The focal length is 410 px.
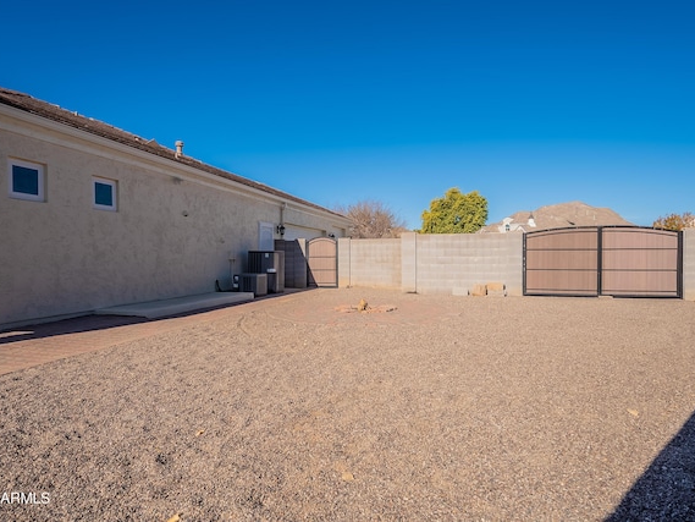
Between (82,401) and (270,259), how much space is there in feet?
36.1

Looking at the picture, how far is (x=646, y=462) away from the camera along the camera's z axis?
2.78m

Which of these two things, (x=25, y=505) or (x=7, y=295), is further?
(x=7, y=295)

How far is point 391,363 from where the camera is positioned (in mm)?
5402

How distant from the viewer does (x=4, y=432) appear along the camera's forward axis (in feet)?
11.0

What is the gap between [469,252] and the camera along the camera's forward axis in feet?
46.5

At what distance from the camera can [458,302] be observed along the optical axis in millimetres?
12273

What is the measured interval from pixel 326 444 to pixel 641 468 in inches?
86.1

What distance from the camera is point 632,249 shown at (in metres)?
12.6

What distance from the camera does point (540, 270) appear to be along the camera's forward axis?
13.6 m

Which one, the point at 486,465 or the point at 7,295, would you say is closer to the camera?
the point at 486,465

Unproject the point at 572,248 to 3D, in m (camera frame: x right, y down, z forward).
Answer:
(7.38, -0.40, 13.21)

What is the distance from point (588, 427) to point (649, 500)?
1031 millimetres

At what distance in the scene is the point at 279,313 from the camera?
1008 cm

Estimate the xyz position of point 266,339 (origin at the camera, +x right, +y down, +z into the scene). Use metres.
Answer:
(-1.38, 1.35, 7.01)

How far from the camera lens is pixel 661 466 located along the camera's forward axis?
107 inches

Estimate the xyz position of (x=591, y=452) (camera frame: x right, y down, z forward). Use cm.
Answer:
(178, 140, 293)

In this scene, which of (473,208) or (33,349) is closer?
(33,349)

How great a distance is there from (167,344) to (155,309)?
315 centimetres

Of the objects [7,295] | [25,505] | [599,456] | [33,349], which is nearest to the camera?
[25,505]

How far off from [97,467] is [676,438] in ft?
14.1

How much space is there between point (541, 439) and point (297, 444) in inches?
75.0

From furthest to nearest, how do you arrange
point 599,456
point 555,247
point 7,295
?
point 555,247, point 7,295, point 599,456
